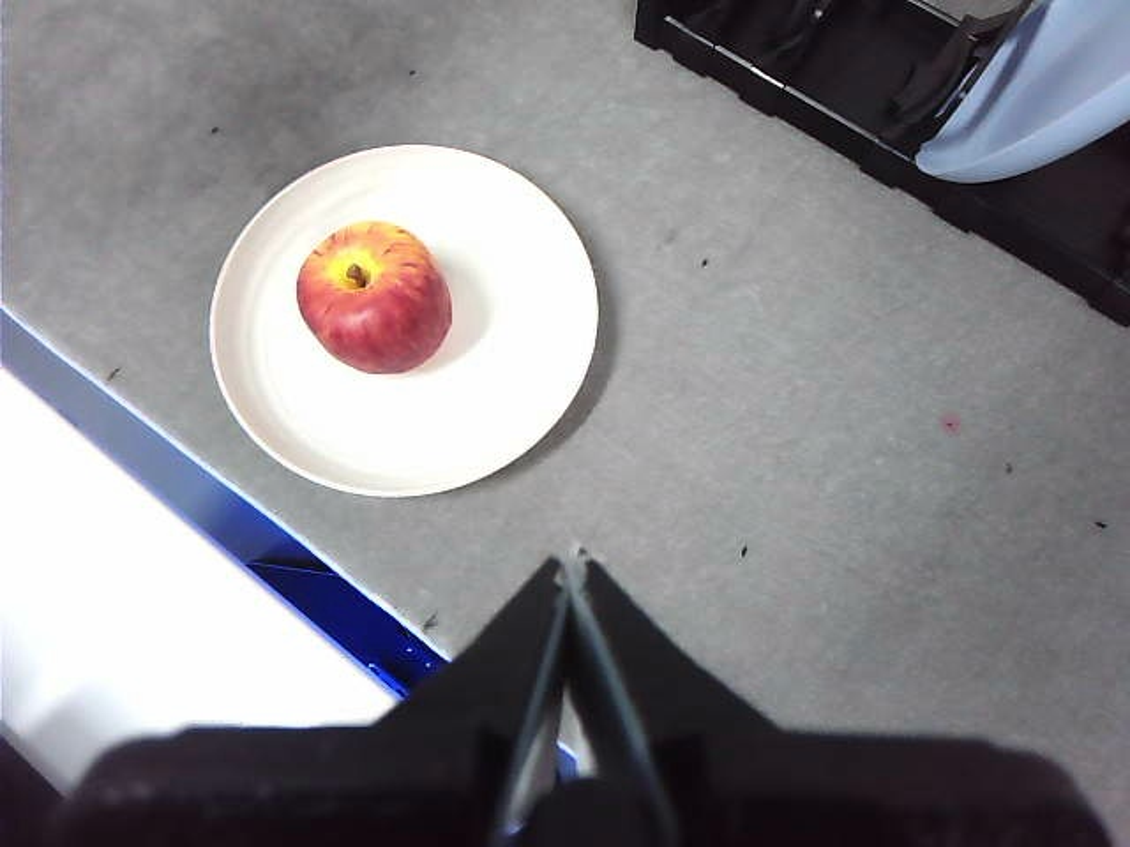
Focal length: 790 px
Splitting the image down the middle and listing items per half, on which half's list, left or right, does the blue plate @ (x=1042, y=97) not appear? Left
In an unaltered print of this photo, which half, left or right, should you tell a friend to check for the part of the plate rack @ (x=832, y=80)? Right
